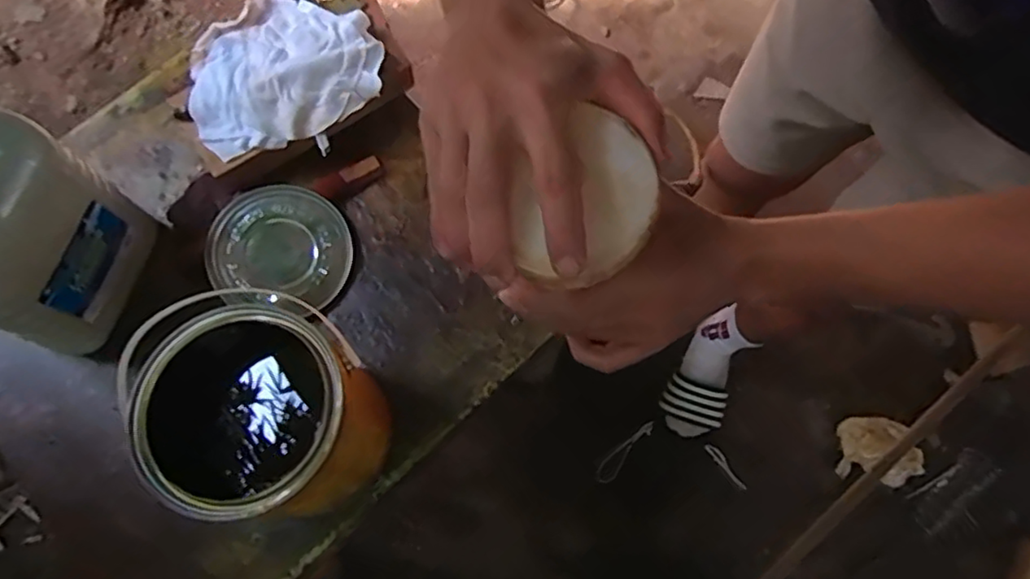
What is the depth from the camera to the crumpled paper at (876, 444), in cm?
112.1
